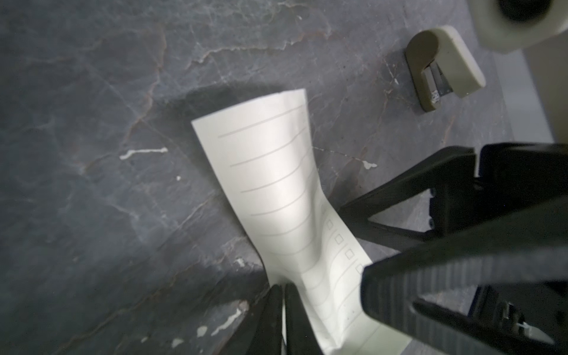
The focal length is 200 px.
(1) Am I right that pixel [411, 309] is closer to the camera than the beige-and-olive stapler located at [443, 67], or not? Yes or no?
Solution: yes
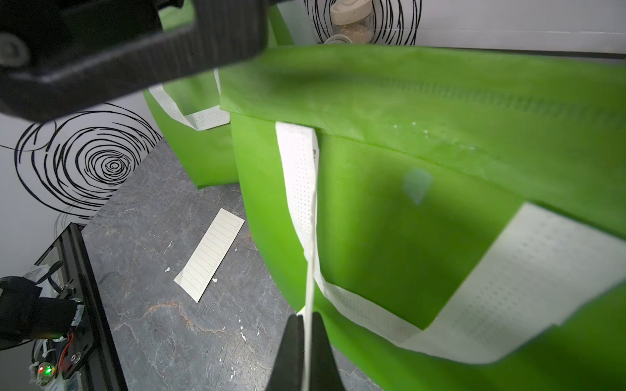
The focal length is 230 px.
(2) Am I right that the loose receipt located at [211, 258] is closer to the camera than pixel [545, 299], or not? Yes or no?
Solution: no
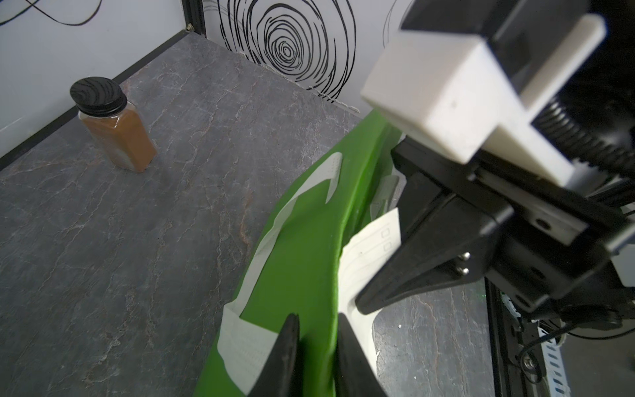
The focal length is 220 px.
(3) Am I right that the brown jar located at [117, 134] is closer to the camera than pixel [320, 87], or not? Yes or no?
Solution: yes
